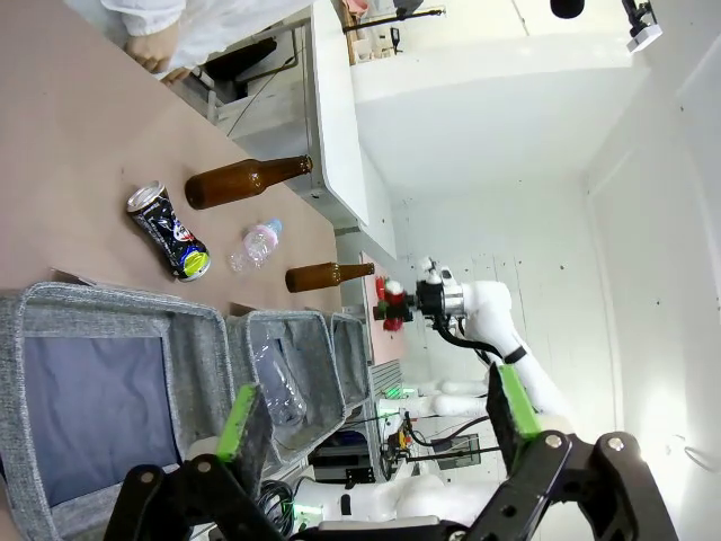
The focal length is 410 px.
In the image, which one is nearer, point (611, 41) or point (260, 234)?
point (260, 234)

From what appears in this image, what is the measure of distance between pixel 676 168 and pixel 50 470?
8.585 ft

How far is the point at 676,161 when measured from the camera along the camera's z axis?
67.23 inches

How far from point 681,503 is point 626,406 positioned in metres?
1.149

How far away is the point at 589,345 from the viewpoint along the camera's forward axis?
10.319 feet

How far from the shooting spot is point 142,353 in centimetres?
42.1

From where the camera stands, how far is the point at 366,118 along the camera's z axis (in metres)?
2.201

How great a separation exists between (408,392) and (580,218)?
226.5 centimetres

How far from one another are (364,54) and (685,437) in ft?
10.418

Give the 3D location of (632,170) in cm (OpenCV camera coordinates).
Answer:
(183.7, -71.5, 227.2)

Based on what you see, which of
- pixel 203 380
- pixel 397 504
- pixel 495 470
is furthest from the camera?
pixel 495 470

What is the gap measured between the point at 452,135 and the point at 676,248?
62.72 inches

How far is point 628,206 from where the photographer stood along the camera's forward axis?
8.102 ft

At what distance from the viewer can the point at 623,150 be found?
2309mm

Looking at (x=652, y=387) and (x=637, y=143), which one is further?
(x=652, y=387)

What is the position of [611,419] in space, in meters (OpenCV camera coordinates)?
(2.205, 1.260, 2.976)

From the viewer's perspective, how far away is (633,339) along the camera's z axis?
2694 mm

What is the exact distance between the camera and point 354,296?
212.3 centimetres

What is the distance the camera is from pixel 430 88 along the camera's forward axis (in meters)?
1.934

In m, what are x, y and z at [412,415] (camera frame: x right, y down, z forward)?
(0.275, 0.730, 2.059)

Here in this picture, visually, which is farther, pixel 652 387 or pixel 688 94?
pixel 652 387

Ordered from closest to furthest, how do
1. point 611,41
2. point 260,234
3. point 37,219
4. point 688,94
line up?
point 37,219 < point 260,234 < point 688,94 < point 611,41

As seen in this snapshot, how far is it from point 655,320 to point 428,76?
7.210ft
